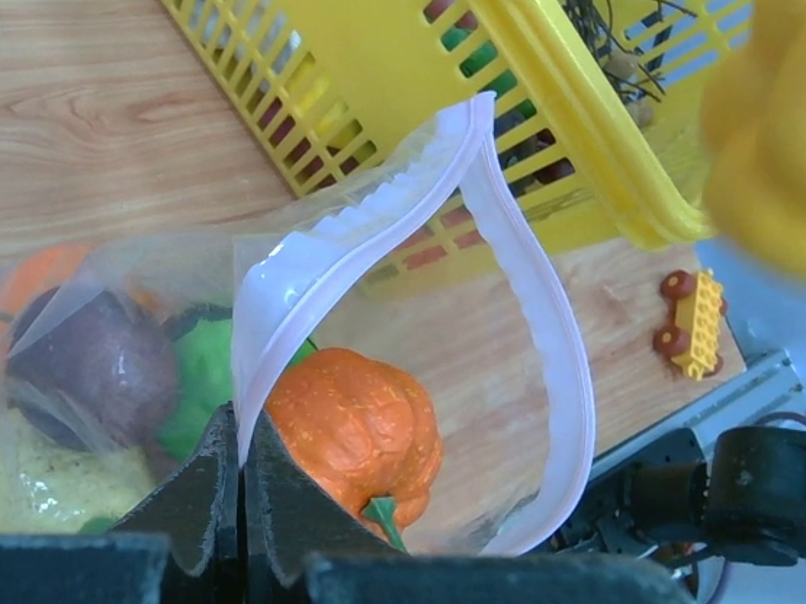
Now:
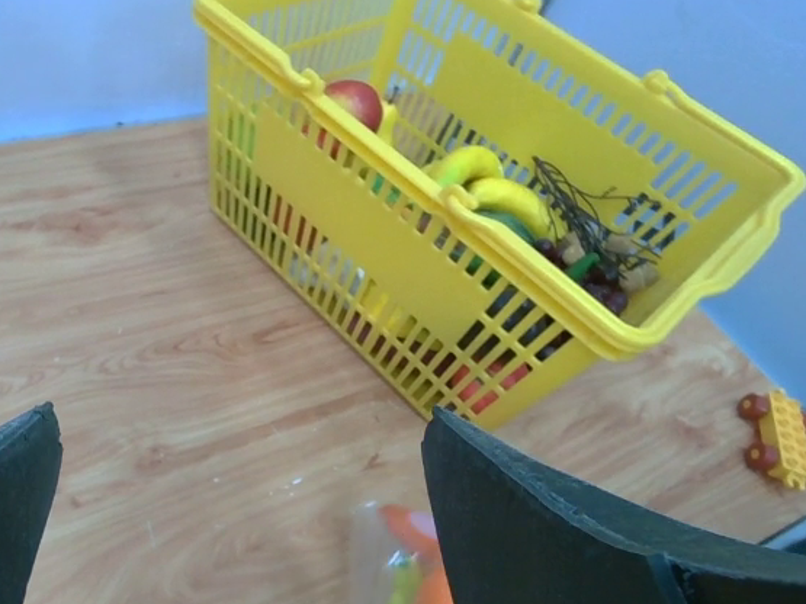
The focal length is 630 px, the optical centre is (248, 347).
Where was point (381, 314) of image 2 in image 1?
[312, 109]
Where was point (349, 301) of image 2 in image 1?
[269, 80]
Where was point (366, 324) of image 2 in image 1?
[288, 119]
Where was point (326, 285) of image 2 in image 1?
[240, 49]
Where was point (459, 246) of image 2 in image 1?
[462, 23]
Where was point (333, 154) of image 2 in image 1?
out of view
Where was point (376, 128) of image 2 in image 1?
out of view
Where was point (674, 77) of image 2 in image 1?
out of view
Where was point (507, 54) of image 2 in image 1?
out of view
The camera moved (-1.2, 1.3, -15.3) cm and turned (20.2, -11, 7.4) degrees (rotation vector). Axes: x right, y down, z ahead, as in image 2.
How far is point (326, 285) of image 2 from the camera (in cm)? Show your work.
Match in image 1: (240, 49)
Lens distortion: small
Without the rotation = (240, 49) rotated by (-20.2, 11, -7.4) degrees = (336, 285)
Parallax in x = 336 - 326 = 10 px
Pixels from centre = 336 - 248 = 88 px
Depth = (focal length * move right - pixels from centre * move ahead) / parallax = (630 * (-1.2) - 88 * (-15.3)) / 10 = (-756 - (-1346.4)) / 10 = 590.4 / 10 = 59.0 cm
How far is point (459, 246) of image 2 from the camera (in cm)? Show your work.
Match in image 1: (462, 23)
Lens distortion: small
Without the rotation = (462, 23) rotated by (-20.2, 11, -7.4) degrees = (544, 225)
Parallax in x = 544 - 459 = 85 px
Pixels from centre = 544 - 248 = 296 px
Depth = (focal length * move right - pixels from centre * move ahead) / parallax = (630 * (-1.2) - 296 * (-15.3)) / 85 = (-756 - (-4528.8)) / 85 = 3772.8 / 85 = 44.4 cm
